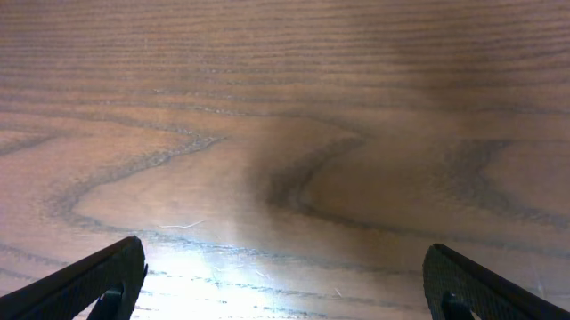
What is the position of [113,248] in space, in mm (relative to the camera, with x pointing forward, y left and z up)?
(84, 49, -26)

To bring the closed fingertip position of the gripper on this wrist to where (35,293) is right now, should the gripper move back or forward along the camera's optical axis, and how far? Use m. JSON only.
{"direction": "back", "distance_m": 0.034}

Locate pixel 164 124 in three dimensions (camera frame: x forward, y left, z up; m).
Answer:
(0.179, 0.073, 0.022)

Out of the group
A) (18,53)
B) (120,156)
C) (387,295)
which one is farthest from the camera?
(18,53)

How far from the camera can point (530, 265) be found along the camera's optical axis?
0.480 feet

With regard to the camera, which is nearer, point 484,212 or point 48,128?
point 484,212

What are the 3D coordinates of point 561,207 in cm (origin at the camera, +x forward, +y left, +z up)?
(14.9, -14.5, -2.5)

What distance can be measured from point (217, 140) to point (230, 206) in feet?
0.131

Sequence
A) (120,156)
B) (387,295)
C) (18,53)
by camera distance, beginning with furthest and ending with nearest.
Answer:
(18,53), (120,156), (387,295)

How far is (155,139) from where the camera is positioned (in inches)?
7.02

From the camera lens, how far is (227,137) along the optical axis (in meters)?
0.174

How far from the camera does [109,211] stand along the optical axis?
174 millimetres

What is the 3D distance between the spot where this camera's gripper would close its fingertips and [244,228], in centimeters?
7.3

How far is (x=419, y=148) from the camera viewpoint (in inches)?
6.35

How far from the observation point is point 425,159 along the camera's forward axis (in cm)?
16.0

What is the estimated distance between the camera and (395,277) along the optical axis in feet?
0.499

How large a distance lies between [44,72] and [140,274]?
181 mm

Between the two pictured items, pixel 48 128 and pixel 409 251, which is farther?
pixel 48 128

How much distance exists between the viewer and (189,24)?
7.41 inches

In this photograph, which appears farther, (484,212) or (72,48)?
(72,48)

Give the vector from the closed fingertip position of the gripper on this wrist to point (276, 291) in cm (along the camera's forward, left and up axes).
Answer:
(6.3, 0.3, -3.8)

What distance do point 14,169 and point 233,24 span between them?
0.170 m

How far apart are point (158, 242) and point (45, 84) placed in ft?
0.441

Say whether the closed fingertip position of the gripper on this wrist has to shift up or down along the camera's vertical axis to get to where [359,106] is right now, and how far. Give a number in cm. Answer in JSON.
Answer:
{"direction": "up", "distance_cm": 6.6}

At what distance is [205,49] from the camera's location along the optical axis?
18.4 centimetres

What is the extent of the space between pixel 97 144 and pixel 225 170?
3.39 inches

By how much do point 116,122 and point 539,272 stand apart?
0.253 metres
